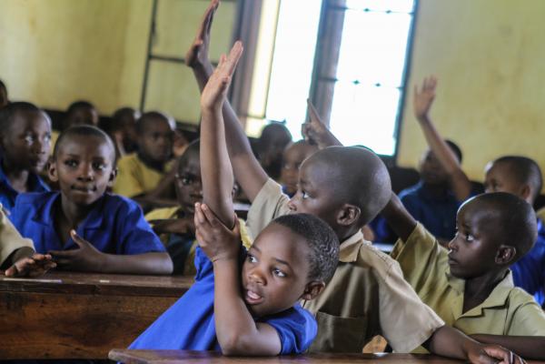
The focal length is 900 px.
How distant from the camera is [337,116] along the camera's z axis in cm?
704

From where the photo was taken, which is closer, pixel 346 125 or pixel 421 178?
pixel 421 178

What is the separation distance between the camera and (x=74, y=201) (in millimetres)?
2951

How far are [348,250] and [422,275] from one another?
56 centimetres

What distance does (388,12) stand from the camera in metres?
6.79

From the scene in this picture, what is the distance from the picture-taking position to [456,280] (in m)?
2.57

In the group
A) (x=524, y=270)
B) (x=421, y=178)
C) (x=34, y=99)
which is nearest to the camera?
(x=524, y=270)

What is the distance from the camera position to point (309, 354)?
1878 mm

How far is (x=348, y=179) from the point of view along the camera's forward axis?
228cm

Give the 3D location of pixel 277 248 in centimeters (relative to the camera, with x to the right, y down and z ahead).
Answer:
(1, 13, 179)

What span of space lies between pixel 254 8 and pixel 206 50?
5.09m

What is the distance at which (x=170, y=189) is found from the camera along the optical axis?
5.47 m

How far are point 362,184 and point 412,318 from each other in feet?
1.23

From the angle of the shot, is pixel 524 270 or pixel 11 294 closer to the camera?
pixel 11 294

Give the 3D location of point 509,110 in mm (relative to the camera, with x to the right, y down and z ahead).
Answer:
(1708, -515, 6516)

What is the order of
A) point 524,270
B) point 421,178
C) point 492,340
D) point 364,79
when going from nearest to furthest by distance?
1. point 492,340
2. point 524,270
3. point 421,178
4. point 364,79

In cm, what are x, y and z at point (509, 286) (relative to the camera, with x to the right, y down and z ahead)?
(66, 29, 251)

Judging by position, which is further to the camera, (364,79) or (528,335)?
(364,79)

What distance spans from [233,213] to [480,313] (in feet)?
2.88

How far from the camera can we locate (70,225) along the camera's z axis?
2969 millimetres

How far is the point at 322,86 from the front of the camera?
7.07 metres

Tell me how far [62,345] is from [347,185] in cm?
94

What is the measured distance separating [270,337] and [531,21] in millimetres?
5201
